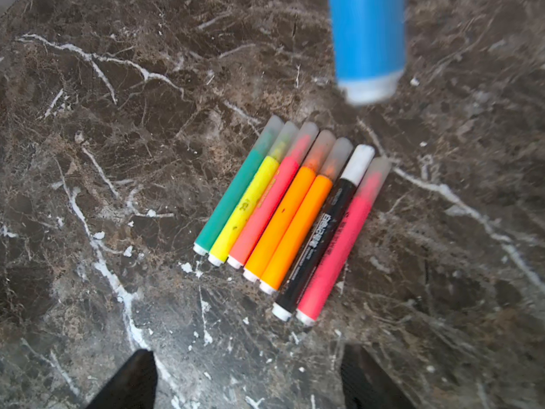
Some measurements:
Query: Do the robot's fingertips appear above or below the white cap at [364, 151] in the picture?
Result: below
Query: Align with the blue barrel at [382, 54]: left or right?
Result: right
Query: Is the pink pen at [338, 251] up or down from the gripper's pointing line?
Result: down
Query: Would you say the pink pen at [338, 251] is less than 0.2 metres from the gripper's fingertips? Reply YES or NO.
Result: YES
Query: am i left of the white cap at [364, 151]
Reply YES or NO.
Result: YES
